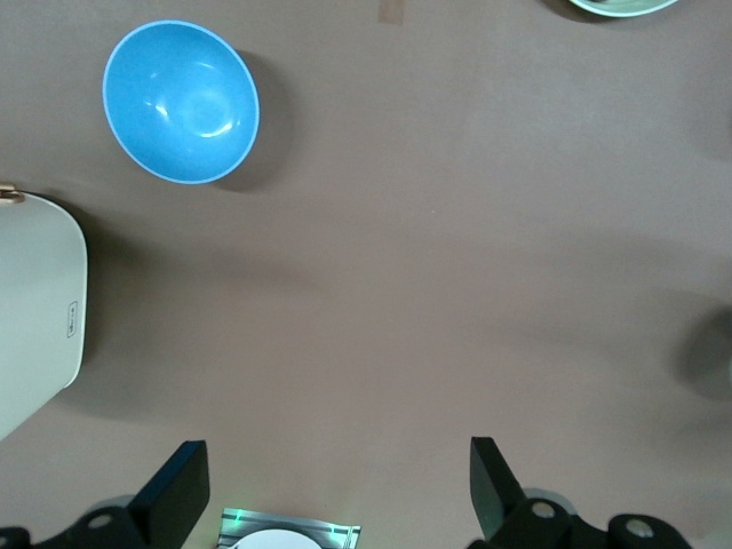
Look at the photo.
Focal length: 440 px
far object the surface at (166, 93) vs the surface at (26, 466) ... The surface at (26, 466).
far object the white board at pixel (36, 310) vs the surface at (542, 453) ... The surface at (542, 453).
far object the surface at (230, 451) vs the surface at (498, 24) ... The surface at (230, 451).
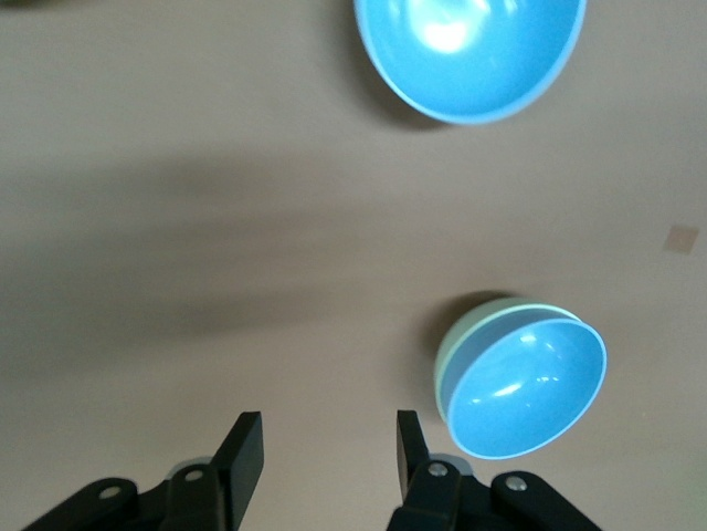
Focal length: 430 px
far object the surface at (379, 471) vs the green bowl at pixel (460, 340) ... The surface at (379, 471).
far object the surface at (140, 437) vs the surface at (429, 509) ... The surface at (140, 437).
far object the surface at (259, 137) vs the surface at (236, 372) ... The surface at (236, 372).
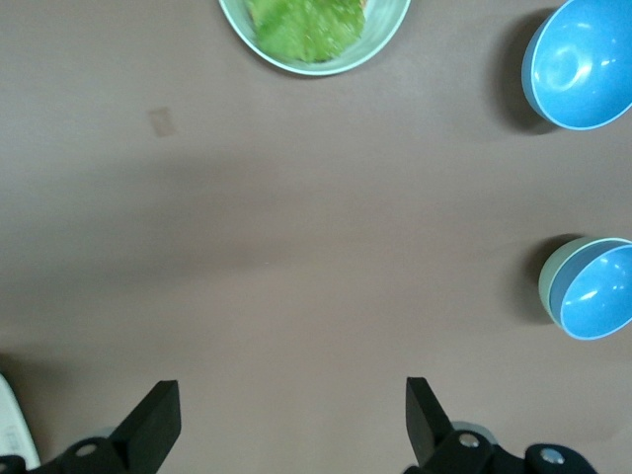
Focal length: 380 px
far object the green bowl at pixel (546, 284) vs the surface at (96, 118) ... The green bowl at pixel (546, 284).
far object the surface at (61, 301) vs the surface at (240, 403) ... The surface at (240, 403).
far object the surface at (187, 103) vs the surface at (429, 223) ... The surface at (429, 223).
